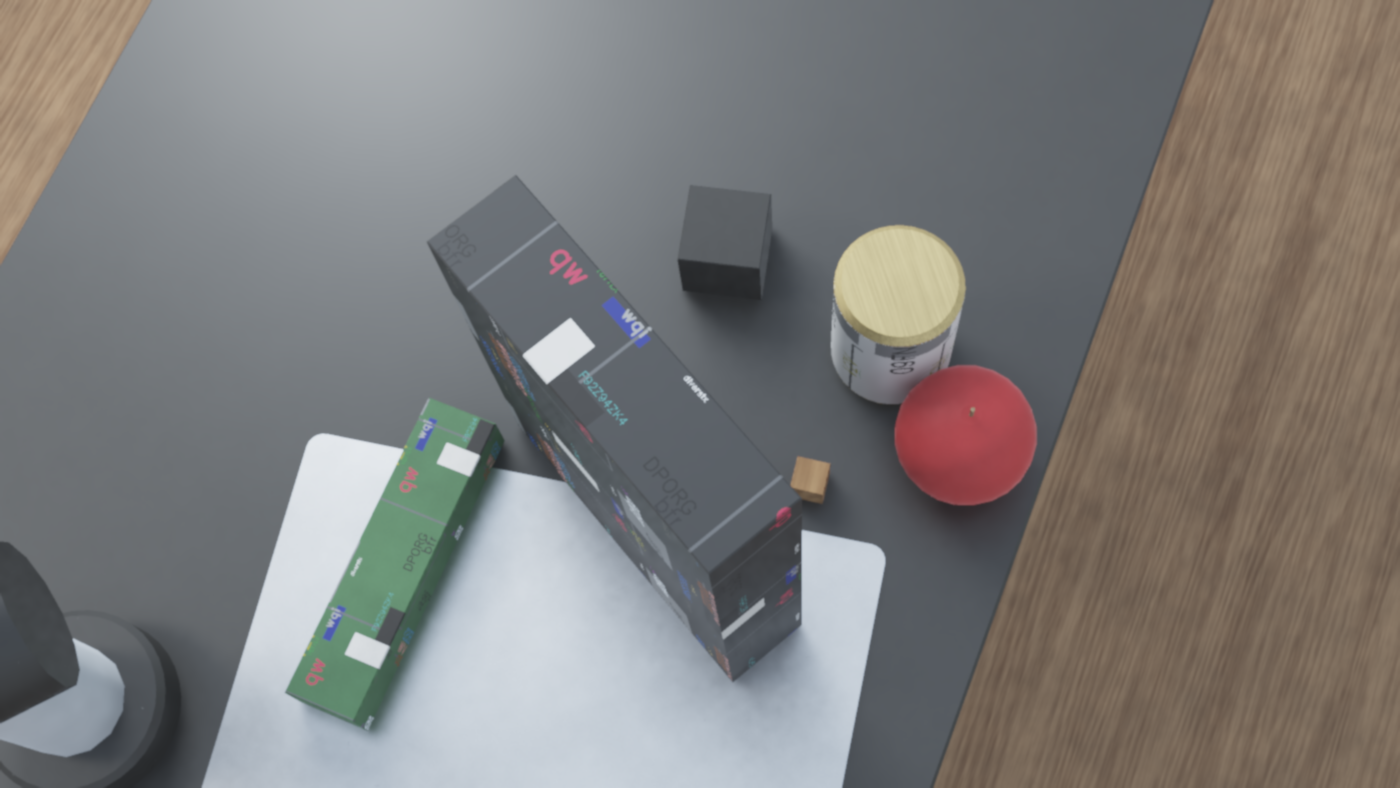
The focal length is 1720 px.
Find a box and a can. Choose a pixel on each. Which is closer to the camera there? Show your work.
Box: pixel (629, 427), depth: about 77.2 cm
Can: pixel (895, 311), depth: about 96.8 cm
Compare the depths: 77.2 < 96.8
Closer to the camera: box
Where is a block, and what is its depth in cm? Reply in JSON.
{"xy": [810, 479], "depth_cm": 103.2}
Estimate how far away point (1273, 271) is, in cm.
189.9
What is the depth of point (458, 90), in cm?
115.4
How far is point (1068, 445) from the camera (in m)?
1.85
